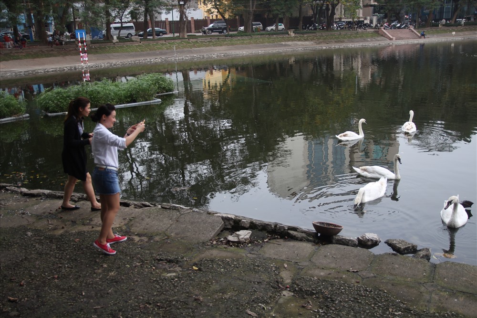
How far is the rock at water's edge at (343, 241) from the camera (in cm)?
607.0
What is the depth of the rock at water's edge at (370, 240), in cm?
635.5
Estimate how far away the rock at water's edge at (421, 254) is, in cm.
590.2
